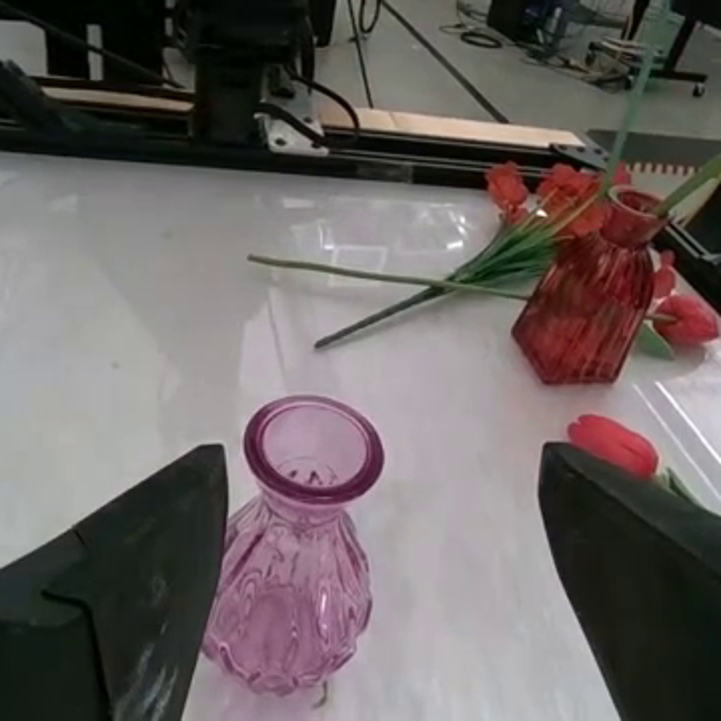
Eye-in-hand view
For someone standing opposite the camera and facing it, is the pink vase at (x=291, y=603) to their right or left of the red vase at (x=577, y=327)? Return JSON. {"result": "right"}
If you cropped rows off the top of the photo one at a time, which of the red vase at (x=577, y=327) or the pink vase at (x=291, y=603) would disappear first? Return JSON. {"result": "the red vase"}
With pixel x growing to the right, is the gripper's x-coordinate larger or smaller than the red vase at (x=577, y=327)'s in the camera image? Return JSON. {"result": "smaller"}
